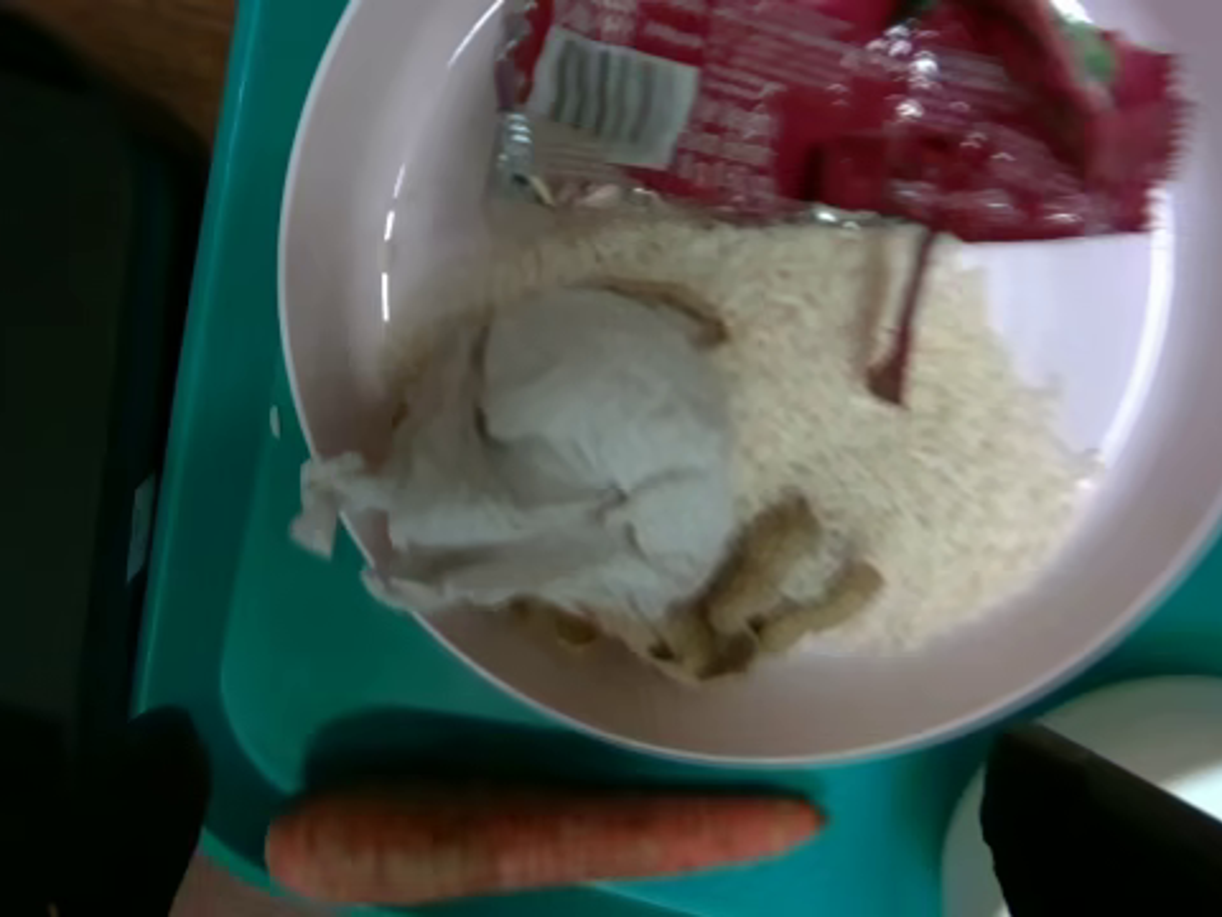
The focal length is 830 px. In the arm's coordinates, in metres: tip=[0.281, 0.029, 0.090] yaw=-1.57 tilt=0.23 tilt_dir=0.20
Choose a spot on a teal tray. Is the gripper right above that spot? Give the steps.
Teal tray: at (316, 683)
Spot straight below the gripper: (606, 590)
Gap right in the image: about -0.071 m
Gap up in the image: about -0.043 m
Image right, in the arm's axes = (cos(yaw), sin(yaw)) = (cos(-1.57), sin(-1.57)) = (0.001, -1.000)
Image up, in the arm's axes = (-sin(yaw), cos(yaw)) = (1.000, 0.001)
Move = gap right * image right + gap up * image up = -0.071 * (0.001, -1.000) + (-0.043) * (1.000, 0.001) = (-0.043, 0.071) m
New position = tip + move = (0.281, 0.029) + (-0.043, 0.071) = (0.238, 0.100) m
Length of the move = sqrt((-0.043)^2 + 0.071^2) = 0.083 m
Lined up (within 0.02 m)? 0.083 >= 0.02, so no
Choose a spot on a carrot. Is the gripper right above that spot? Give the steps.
Carrot: at (395, 841)
Spot straight below the gripper: (606, 590)
Gap right in the image: about -0.046 m
Gap up in the image: about -0.068 m
Image right, in the arm's axes = (cos(yaw), sin(yaw)) = (cos(-1.57), sin(-1.57)) = (0.001, -1.000)
Image up, in the arm's axes = (-sin(yaw), cos(yaw)) = (1.000, 0.001)
Move = gap right * image right + gap up * image up = -0.046 * (0.001, -1.000) + (-0.068) * (1.000, 0.001) = (-0.068, 0.046) m
New position = tip + move = (0.281, 0.029) + (-0.068, 0.046) = (0.213, 0.075) m
Length of the move = sqrt((-0.068)^2 + 0.046^2) = 0.082 m
Lined up (within 0.02 m)? 0.082 >= 0.02, so no
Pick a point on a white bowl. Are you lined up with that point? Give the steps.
White bowl: at (1159, 319)
Spot straight below the gripper: (606, 590)
Gap right in the image: about 0.107 m
Gap up in the image: about 0.046 m
Image right, in the arm's axes = (cos(yaw), sin(yaw)) = (cos(-1.57), sin(-1.57)) = (0.001, -1.000)
Image up, in the arm's axes = (-sin(yaw), cos(yaw)) = (1.000, 0.001)
Move = gap right * image right + gap up * image up = 0.107 * (0.001, -1.000) + 0.046 * (1.000, 0.001) = (0.046, -0.107) m
New position = tip + move = (0.281, 0.029) + (0.046, -0.107) = (0.327, -0.078) m
Length of the move = sqrt(0.046^2 + (-0.107)^2) = 0.116 m
Lined up (within 0.02 m)? 0.116 >= 0.02, so no
